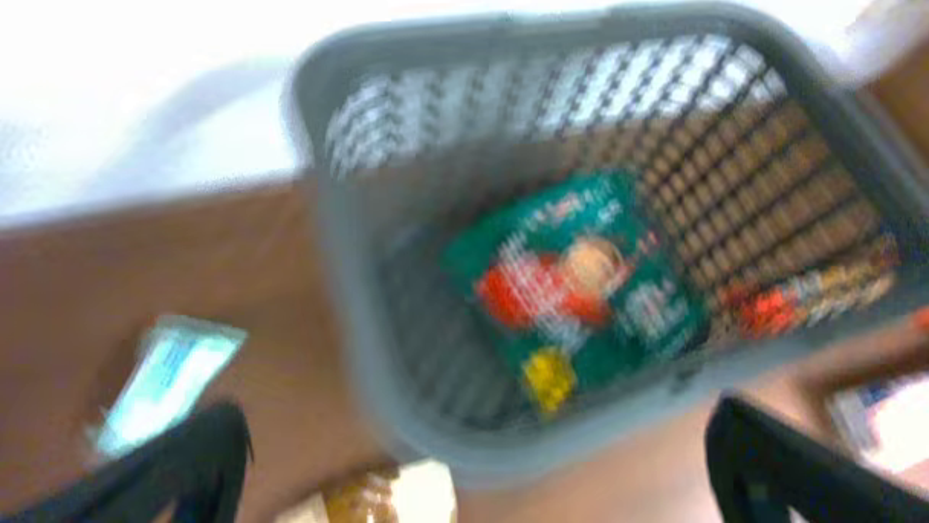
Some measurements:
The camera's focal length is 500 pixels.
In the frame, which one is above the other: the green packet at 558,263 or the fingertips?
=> In the frame, the green packet at 558,263 is above the fingertips.
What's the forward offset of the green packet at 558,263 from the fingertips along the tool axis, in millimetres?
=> About 400 millimetres.
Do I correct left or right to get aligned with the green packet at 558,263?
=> I'm going with right.
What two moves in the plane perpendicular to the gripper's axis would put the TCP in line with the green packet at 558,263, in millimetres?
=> Shift 71 millimetres right and 176 millimetres down.
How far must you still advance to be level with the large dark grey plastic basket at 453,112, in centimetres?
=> Something like 35.2 centimetres.
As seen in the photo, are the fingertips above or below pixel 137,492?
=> The fingertips appear above pixel 137,492 in the photo.
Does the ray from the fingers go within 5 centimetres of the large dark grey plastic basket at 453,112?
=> Yes.
